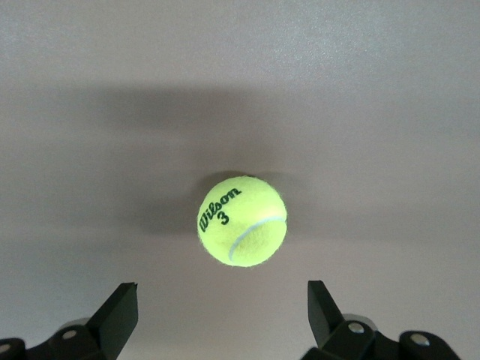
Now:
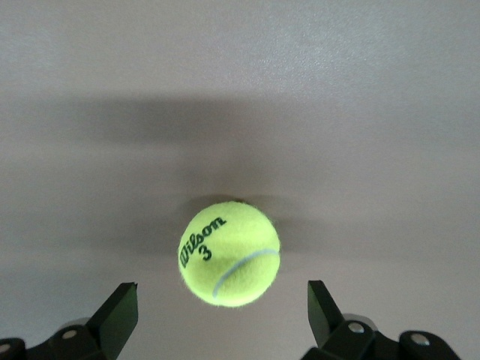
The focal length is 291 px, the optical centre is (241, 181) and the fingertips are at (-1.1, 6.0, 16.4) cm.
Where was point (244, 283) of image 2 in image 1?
[257, 245]
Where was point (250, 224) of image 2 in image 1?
[262, 194]
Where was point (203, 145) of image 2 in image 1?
[218, 127]
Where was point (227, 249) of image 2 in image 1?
[242, 215]
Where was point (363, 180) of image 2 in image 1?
[362, 160]
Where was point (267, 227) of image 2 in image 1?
[276, 198]
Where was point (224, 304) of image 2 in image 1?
[238, 264]
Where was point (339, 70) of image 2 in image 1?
[342, 59]
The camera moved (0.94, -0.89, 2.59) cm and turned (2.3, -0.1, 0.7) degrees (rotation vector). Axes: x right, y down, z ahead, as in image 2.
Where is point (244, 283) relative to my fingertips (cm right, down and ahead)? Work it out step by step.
In image 1: (257, 245)
Lens distortion: small
Without the rotation = (257, 245) rotated by (-2.3, 0.1, -0.7) degrees = (259, 257)
Shift in y = 257 - 283 = -26 px
Pixels from centre = 257 - 181 = 76 px
Depth = (focal length * move down - pixels from centre * move ahead) / shift = (291 * (-0.89) - 76 * 2.59) / (-26) = (-258.99 - 196.84) / (-26) = -455.83 / (-26) = 17.5 cm
Right of the camera = (x - centre x) * depth / focal length = (244 - 241) * 17.5 / 291 = 0.2 cm
Down from the camera = (y - centre y) * depth / focal length = (283 - 181) * 17.5 / 291 = 6.1 cm
Offset = (right, down, depth) - fingertips = (0.2, 6.1, 17.5) - (-1.1, 6.0, 16.4) = (1.3, 0.1, 1.1) cm
Between the fingers? maybe
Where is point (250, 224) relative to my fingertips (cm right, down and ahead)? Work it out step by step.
In image 1: (262, 194)
Lens distortion: small
Without the rotation = (262, 194) rotated by (-2.3, 0.1, -0.7) degrees = (263, 205)
Shift in y = 205 - 224 = -19 px
Pixels from centre = 205 - 181 = 24 px
Depth = (focal length * move down - pixels from centre * move ahead) / shift = (291 * (-0.89) - 24 * 2.59) / (-19) = (-258.99 - 62.16) / (-19) = -321.15 / (-19) = 16.9 cm
Right of the camera = (x - centre x) * depth / focal length = (250 - 241) * 16.9 / 291 = 0.5 cm
Down from the camera = (y - centre y) * depth / focal length = (224 - 181) * 16.9 / 291 = 2.5 cm
Offset = (right, down, depth) - fingertips = (0.5, 2.5, 16.9) - (-1.1, 6.0, 16.4) = (1.6, -3.5, 0.5) cm
Between the fingers? no
